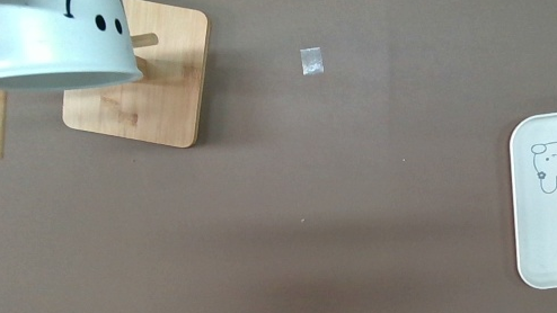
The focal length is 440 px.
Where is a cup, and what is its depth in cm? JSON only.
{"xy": [51, 26], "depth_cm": 24.5}
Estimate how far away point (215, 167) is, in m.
0.541
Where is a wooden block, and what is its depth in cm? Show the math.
Pixel: (157, 109)
Edges: (126, 138), (150, 2)
Span in the image = √((150 - 126)² + (138 - 2)²) = 138 px
True span ≈ 15.9 cm
Distance from the camera = focal length × true span / span in the image = 440 × 15.9 / 138 = 50.7 cm
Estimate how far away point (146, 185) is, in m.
0.546
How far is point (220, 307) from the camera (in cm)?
57.3
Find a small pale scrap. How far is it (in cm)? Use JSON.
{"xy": [311, 60], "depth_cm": 51.8}
